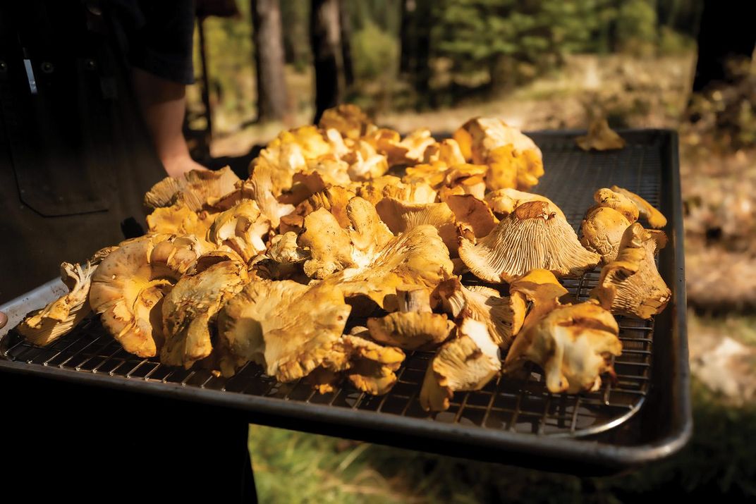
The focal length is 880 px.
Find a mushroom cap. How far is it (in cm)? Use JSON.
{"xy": [528, 246], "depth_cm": 60.3}
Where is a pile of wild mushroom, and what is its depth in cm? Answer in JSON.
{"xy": [372, 263], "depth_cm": 60.3}
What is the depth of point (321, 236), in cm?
59.4
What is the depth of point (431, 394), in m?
0.511
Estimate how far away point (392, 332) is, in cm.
53.0
